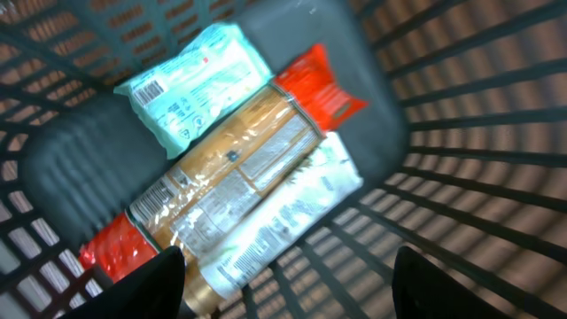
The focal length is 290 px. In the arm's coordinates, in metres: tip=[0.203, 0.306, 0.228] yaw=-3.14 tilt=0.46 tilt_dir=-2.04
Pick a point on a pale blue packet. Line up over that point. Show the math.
Pale blue packet: at (183, 93)
Where the gripper would land: (242, 187)
Error right in the image ≈ -0.053 m
Error up in the image ≈ 0.085 m
Image right, in the arm's axes = (cos(yaw), sin(yaw)) = (cos(-3.14), sin(-3.14)) = (-1.000, -0.002)
Image up, in the arm's axes = (-sin(yaw), cos(yaw)) = (0.002, -1.000)
Move = error right × image right + error up × image up = -0.053 × (-1.000, -0.002) + 0.085 × (0.002, -1.000) = (0.053, -0.085) m
Target = tip + move = (0.203, 0.306) + (0.053, -0.085) = (0.256, 0.221) m
Distance to move = √(0.053² + (-0.085)²) = 0.100 m
Already lined up (within 0.02 m)? 0.100 ≥ 0.02, so no
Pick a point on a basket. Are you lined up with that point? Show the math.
Basket: at (454, 63)
Where the gripper would land: (242, 187)
Error right in the image ≈ 0.179 m
Error up in the image ≈ 0.112 m
Image right, in the arm's axes = (cos(yaw), sin(yaw)) = (cos(-3.14), sin(-3.14)) = (-1.000, -0.002)
Image up, in the arm's axes = (-sin(yaw), cos(yaw)) = (0.002, -1.000)
Move = error right × image right + error up × image up = 0.179 × (-1.000, -0.002) + 0.112 × (0.002, -1.000) = (-0.179, -0.112) m
Target = tip + move = (0.203, 0.306) + (-0.179, -0.112) = (0.024, 0.194) m
Distance to move = √((-0.179)² + (-0.112)²) = 0.211 m
Lined up (within 0.02 m)? 0.211 ≥ 0.02, so no
